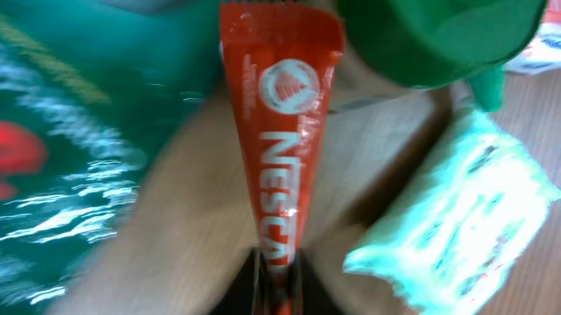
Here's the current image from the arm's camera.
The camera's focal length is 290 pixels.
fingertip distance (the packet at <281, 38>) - 3 in.
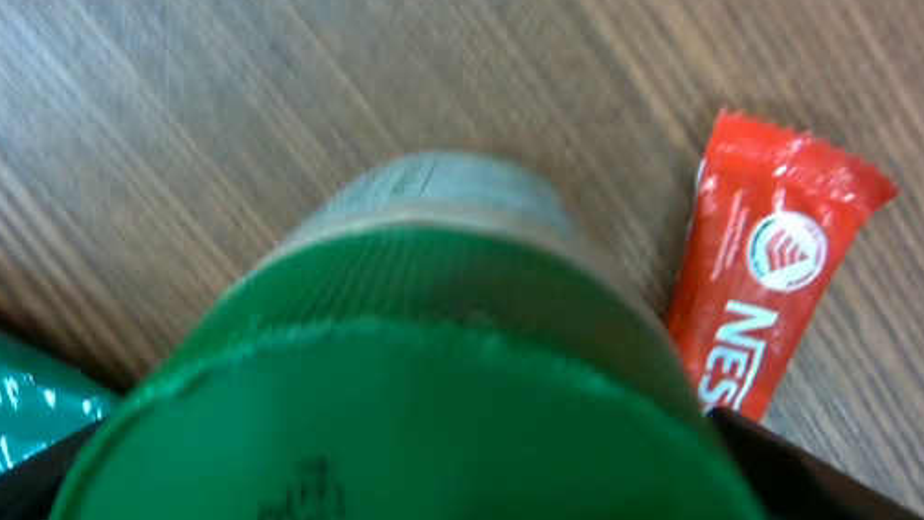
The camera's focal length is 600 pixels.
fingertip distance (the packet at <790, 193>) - 3 in.
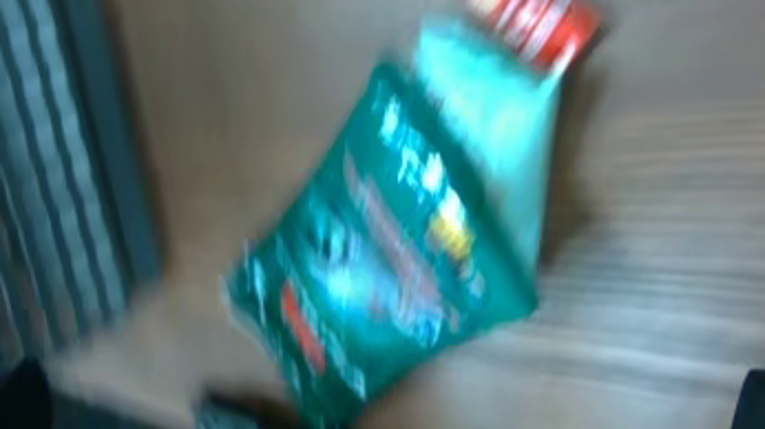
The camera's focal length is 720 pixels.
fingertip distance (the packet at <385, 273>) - 11 in.
